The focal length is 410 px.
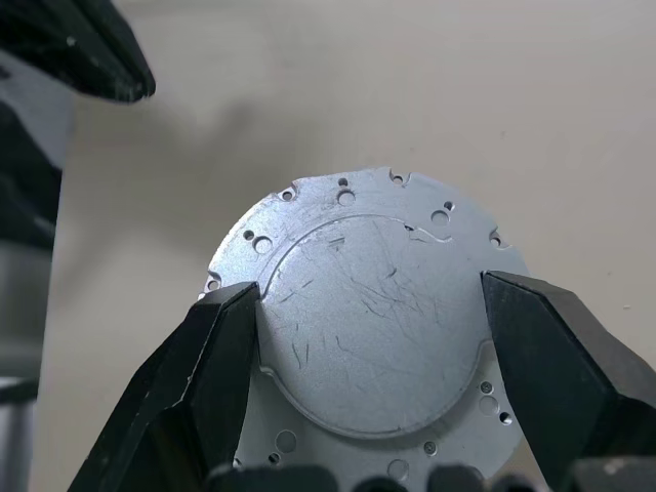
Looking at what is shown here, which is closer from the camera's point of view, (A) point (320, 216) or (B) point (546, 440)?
(B) point (546, 440)

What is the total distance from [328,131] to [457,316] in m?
0.12

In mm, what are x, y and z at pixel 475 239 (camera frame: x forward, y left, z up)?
(101, -38, 2)

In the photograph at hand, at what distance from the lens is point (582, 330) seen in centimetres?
6.7

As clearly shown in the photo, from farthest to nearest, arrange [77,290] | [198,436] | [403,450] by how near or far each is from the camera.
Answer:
[77,290], [403,450], [198,436]

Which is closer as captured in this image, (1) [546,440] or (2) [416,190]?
(1) [546,440]

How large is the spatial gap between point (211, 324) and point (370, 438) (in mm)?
43

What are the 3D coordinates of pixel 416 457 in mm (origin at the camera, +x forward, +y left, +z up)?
(88, -20, -46)

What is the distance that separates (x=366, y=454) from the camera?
8.8 centimetres

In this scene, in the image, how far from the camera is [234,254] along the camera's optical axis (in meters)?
0.10

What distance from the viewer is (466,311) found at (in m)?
0.10

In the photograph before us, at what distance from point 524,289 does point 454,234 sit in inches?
1.01

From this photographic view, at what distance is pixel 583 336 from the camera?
0.07 metres

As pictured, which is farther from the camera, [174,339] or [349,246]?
[349,246]

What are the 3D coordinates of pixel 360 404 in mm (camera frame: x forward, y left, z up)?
(89, -8, -35)

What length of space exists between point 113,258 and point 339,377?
126 mm

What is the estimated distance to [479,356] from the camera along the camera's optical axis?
0.305ft

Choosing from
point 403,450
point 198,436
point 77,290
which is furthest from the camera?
point 77,290

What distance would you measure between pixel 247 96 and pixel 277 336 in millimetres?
148

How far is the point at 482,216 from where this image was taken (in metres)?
0.10

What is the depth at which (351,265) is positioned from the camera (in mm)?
100

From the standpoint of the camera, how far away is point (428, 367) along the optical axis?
92 mm
